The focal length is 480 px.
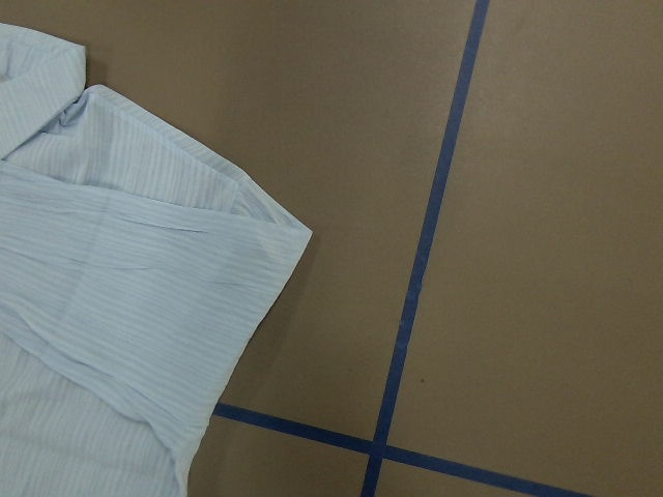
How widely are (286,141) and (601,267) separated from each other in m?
0.259

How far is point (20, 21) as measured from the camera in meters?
0.394

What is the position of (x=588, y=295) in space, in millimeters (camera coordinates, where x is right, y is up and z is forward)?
(192, -36, 359)

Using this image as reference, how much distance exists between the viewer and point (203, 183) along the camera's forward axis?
0.374 metres

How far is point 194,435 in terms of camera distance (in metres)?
0.343

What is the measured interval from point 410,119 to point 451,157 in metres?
0.044

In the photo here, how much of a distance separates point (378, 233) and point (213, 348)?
15.0cm

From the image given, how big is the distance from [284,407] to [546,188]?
0.259 m

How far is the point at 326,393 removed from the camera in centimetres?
35.8

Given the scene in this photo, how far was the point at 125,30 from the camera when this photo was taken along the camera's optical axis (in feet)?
1.282

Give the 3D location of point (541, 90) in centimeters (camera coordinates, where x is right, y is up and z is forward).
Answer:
(16.3, 12.3, 37.5)

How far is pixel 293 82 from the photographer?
0.382 m

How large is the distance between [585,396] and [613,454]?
45 millimetres

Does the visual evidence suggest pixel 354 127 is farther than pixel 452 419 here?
Yes

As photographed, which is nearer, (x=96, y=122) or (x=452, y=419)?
(x=452, y=419)

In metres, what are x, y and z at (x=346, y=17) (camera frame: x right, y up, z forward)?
(0.011, 0.185, 0.386)

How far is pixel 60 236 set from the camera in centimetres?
37.3

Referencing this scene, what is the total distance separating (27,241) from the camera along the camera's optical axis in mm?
374

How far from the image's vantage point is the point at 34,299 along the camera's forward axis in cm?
36.8

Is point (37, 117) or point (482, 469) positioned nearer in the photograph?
point (482, 469)

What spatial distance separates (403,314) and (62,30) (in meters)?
0.360
